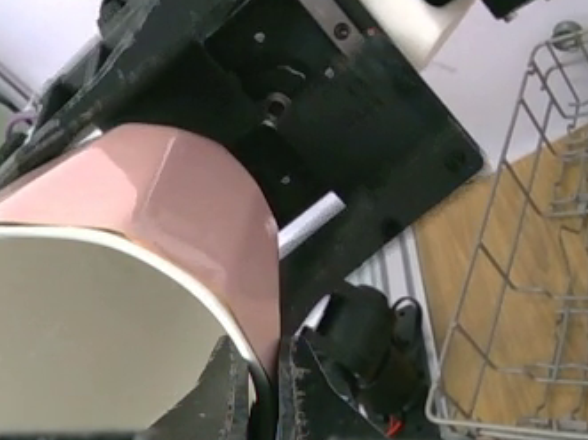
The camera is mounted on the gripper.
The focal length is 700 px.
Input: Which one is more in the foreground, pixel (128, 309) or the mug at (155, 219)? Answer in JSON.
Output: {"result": "mug at (155, 219)"}
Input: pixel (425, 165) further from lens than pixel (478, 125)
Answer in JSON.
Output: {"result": false}
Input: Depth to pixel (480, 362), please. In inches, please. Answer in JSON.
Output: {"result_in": 25.8}
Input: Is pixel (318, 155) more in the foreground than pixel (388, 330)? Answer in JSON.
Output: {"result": true}
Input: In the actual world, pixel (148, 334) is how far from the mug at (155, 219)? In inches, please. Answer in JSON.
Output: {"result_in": 1.9}
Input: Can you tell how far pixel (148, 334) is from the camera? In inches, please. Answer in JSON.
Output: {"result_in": 6.3}
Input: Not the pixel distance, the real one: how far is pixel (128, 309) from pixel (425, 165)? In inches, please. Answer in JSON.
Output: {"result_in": 4.7}
